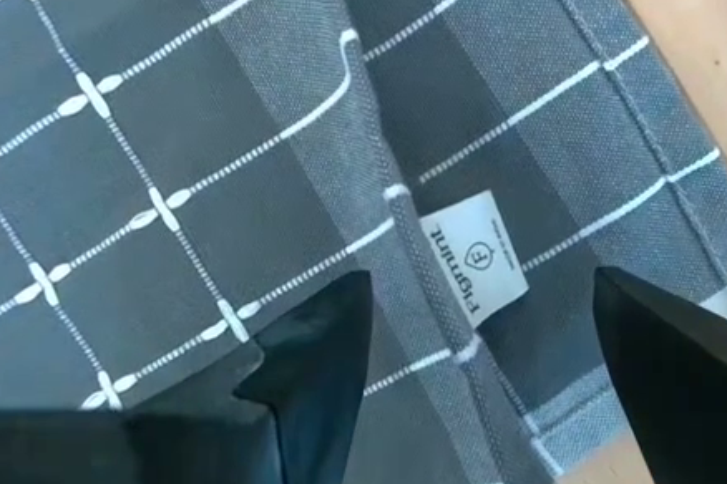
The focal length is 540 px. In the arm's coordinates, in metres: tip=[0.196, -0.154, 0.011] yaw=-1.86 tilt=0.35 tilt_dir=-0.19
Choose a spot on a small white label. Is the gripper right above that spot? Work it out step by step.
Small white label: pixel (472, 256)
Spot straight below the gripper: (481, 288)
Error right in the image ≈ -0.002 m
Error up in the image ≈ 0.008 m
Image right, in the arm's axes = (cos(yaw), sin(yaw)) = (cos(-1.86), sin(-1.86)) = (-0.285, -0.958)
Image up, in the arm's axes = (-sin(yaw), cos(yaw)) = (0.958, -0.285)
Move = error right * image right + error up * image up = -0.002 * (-0.285, -0.958) + 0.008 * (0.958, -0.285) = (0.008, 0.000) m
Goal = tip + move = (0.196, -0.154) + (0.008, 0.000) = (0.204, -0.154) m
Distance to move = sqrt(0.008^2 + 0.000^2) = 0.008 m
Lined up (within 0.02 m)? 0.008 < 0.02, so yes
